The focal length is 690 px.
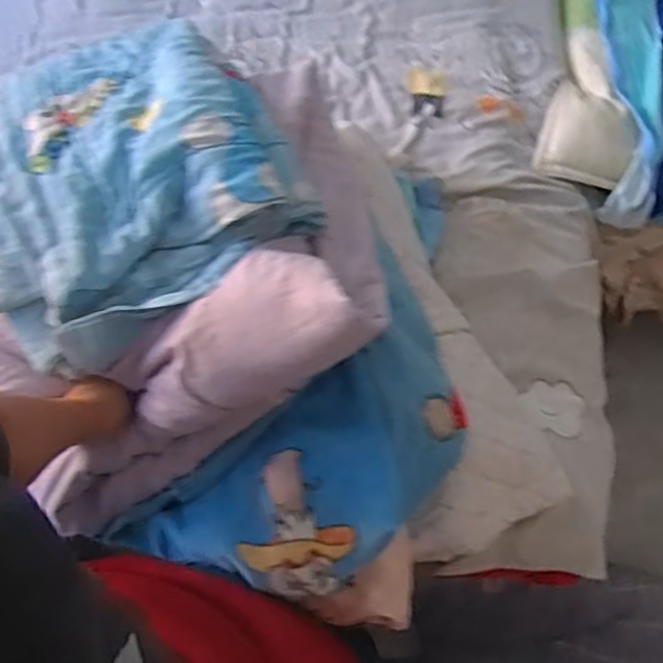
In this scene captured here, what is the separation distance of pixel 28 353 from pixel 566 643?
1006 mm

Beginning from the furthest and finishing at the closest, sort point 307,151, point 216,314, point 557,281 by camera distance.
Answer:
point 557,281
point 307,151
point 216,314

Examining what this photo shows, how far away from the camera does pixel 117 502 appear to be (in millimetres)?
753

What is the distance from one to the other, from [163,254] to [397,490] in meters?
0.35

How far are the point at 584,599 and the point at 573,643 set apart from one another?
7.5 cm

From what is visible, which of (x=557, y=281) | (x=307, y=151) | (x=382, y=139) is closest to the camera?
(x=307, y=151)

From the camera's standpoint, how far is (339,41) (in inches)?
45.43

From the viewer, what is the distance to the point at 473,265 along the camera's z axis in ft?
3.28

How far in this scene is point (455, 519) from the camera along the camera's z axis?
801 millimetres

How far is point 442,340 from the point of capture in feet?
2.87

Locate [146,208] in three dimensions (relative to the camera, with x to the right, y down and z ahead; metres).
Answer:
(-0.191, -0.127, 0.717)

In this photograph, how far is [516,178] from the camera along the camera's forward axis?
1045 millimetres

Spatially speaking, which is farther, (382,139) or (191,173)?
(382,139)

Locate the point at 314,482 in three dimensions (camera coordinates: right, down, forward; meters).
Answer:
(-0.017, 0.156, 0.716)

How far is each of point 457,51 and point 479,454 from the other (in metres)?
0.70

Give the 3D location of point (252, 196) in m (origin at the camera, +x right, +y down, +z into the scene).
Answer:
(-0.078, -0.133, 0.683)

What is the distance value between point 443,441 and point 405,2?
80.1cm

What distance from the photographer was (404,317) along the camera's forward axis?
78.8cm

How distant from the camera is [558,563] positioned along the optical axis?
2.862ft

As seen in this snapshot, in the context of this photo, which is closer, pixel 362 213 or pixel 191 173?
pixel 191 173

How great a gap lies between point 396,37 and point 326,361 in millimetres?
729

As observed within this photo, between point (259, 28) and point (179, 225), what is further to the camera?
point (259, 28)

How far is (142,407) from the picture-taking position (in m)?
0.73
